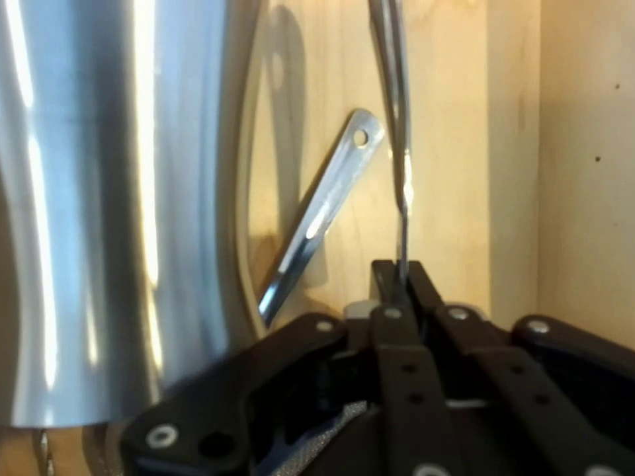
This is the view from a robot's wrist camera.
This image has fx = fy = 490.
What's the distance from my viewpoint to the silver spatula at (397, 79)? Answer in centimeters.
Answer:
14.8 cm
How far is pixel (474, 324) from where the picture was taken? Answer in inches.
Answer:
4.9 in
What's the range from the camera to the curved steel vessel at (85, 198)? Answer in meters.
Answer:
0.092 m
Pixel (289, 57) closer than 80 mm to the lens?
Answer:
no
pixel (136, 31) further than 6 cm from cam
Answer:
yes
